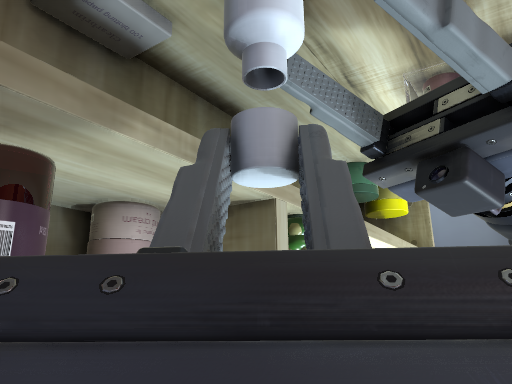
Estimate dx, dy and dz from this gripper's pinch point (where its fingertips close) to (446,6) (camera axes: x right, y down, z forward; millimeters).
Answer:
(77, -61, 6)

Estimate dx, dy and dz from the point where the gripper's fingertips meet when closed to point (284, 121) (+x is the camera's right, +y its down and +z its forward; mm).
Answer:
(7, -9, -13)

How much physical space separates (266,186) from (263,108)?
33mm

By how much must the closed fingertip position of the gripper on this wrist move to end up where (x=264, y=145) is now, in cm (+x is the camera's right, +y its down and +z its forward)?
(-0.1, 0.1, -1.8)

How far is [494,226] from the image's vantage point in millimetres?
263

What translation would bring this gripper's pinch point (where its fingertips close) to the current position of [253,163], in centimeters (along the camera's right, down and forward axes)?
(-0.5, 0.8, -1.9)

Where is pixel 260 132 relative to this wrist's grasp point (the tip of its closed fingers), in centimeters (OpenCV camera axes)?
(-0.2, -0.4, -1.7)

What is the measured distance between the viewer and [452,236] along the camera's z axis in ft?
5.320

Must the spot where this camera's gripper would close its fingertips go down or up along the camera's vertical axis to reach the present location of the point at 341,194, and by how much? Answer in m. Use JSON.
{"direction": "down", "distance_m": 0.019}

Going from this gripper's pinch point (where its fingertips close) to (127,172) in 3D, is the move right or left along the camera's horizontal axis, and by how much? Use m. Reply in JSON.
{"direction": "left", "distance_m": 0.072}

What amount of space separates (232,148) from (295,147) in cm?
2.4

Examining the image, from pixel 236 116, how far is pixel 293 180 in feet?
0.110

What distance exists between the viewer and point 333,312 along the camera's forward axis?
0.065m

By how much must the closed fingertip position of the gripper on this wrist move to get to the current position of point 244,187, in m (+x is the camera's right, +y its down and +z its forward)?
(-0.011, 0.015, 0.078)

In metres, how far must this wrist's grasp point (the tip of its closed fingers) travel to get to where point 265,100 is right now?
0.297

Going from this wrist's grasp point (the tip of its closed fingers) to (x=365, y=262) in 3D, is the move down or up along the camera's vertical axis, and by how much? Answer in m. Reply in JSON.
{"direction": "down", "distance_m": 0.031}

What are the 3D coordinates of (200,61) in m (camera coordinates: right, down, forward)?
(-0.052, -0.122, 0.374)

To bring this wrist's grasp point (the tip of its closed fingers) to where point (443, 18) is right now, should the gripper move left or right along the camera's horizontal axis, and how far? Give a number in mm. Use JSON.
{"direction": "right", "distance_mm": 74}

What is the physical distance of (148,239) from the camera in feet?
0.886

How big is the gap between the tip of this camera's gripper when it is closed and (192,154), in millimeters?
51
